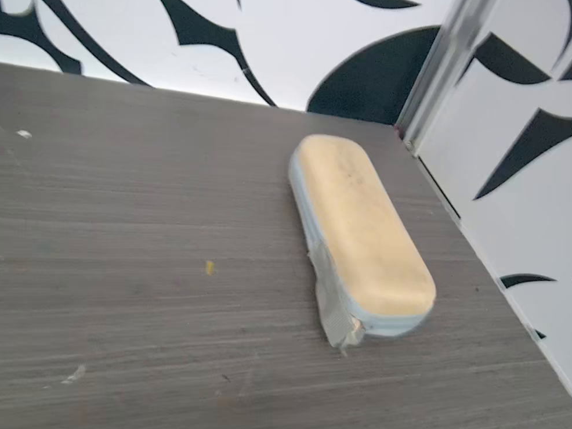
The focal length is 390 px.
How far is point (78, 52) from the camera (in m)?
0.413
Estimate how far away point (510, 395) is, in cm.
27.2
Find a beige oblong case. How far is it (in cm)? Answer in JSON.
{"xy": [361, 230], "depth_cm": 27.5}
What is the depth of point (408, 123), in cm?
53.7
